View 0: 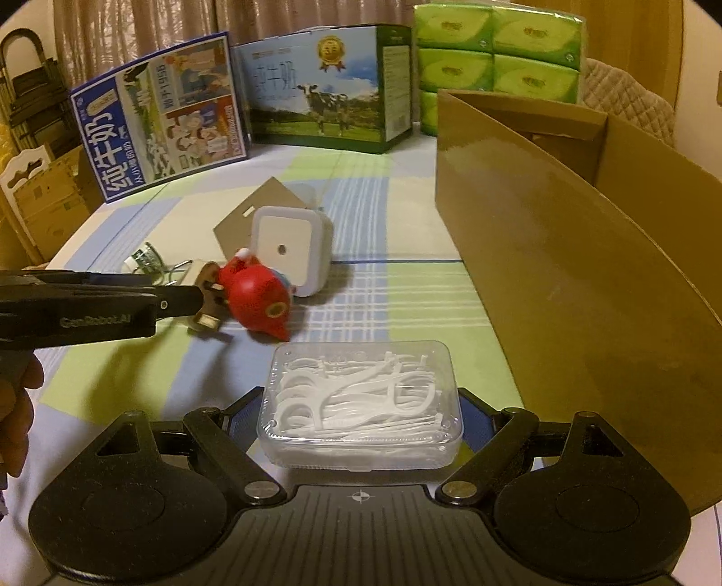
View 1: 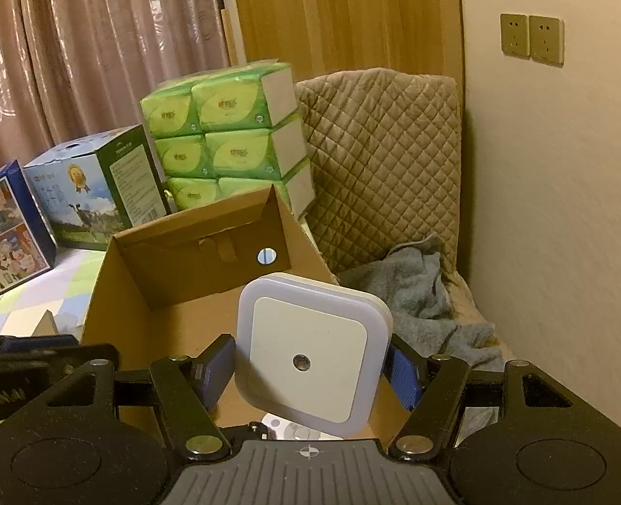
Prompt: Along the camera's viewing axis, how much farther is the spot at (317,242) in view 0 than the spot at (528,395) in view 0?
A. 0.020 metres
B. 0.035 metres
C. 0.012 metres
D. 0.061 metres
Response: D.

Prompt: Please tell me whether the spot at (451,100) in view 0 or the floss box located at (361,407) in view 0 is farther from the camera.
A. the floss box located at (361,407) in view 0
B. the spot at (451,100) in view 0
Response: B.

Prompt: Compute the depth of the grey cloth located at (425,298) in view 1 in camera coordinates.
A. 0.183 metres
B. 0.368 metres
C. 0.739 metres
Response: C.

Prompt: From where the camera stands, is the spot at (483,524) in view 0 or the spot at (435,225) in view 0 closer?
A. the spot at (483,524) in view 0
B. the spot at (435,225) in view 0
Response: A.

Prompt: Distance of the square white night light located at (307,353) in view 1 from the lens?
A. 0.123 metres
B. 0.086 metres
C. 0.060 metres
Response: A.

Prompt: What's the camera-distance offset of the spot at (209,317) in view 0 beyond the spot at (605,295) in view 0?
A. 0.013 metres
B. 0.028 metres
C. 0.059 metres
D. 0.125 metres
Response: D.

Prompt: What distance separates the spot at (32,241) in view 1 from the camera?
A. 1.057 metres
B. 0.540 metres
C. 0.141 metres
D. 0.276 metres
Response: B.

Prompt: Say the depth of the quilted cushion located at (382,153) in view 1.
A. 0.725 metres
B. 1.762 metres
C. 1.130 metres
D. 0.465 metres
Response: A.

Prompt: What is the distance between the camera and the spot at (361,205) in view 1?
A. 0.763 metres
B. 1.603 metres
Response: A.

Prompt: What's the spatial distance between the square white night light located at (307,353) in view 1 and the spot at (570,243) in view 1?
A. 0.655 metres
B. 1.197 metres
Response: A.

